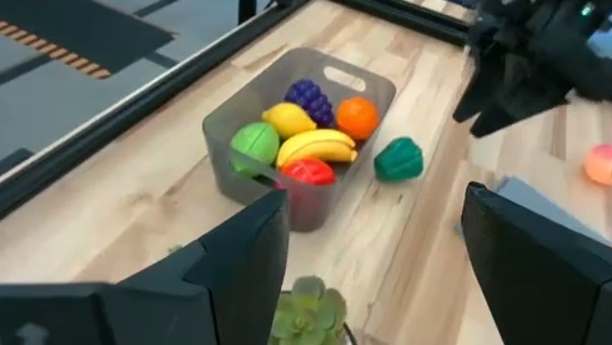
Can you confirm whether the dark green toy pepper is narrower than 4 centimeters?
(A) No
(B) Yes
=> (A)
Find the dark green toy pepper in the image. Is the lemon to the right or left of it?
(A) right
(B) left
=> (B)
